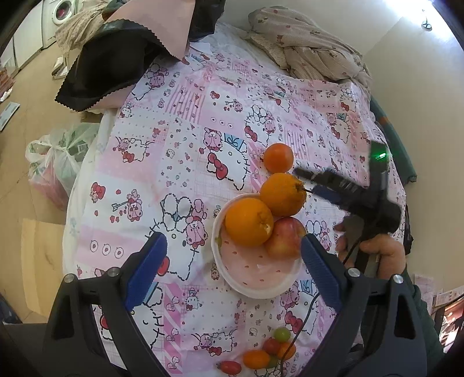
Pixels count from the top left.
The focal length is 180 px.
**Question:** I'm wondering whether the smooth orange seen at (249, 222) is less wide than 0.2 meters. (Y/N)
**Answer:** Y

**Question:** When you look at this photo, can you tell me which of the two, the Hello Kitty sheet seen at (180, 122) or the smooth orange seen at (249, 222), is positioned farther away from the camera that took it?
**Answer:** the Hello Kitty sheet

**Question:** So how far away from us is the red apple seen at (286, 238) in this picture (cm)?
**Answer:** approx. 28.2 centimeters

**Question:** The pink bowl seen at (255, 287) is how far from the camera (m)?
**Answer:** approx. 0.276 meters

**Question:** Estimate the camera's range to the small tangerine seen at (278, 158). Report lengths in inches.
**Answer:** approx. 15.3 inches

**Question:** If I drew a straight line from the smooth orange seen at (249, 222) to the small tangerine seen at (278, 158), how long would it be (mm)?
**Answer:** approx. 184 millimeters

